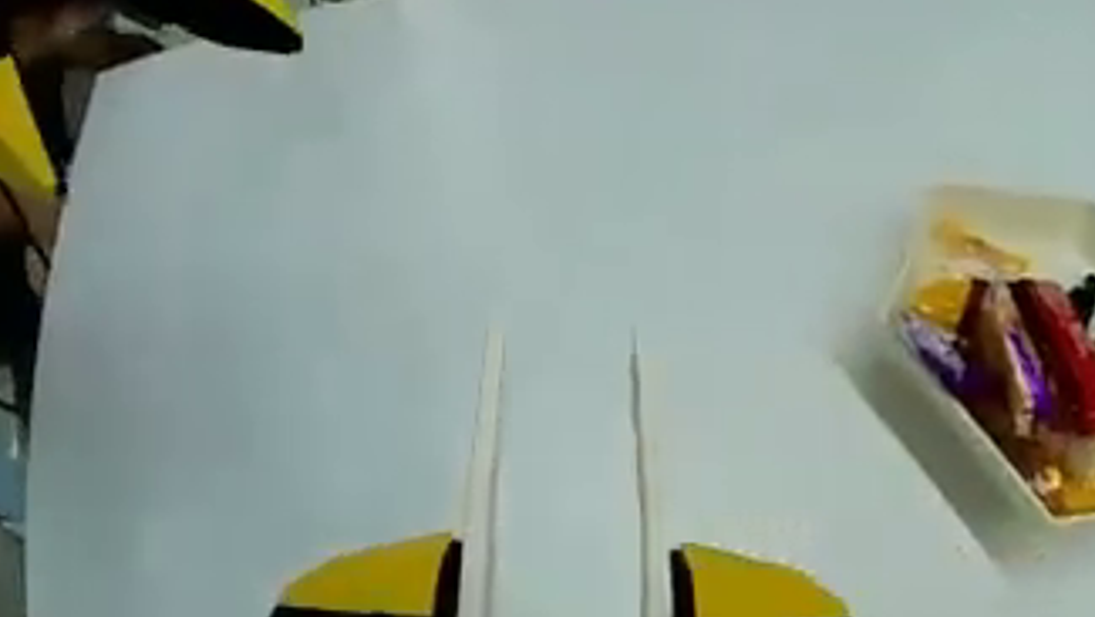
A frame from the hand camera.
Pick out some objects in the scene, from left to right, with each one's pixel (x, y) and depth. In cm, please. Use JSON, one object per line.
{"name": "purple snack packet", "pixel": [938, 348], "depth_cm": 25.1}
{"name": "orange snack packet", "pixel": [965, 257], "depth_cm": 30.9}
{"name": "purple snack packet", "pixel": [1012, 396], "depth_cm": 23.2}

